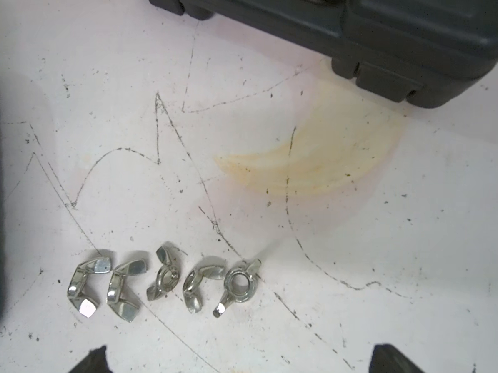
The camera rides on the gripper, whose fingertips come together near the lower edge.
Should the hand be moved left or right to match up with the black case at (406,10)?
Right.
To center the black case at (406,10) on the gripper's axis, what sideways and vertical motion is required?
Right by 0.070 meters, up by 0.103 meters.
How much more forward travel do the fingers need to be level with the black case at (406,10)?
Approximately 0.080 meters.
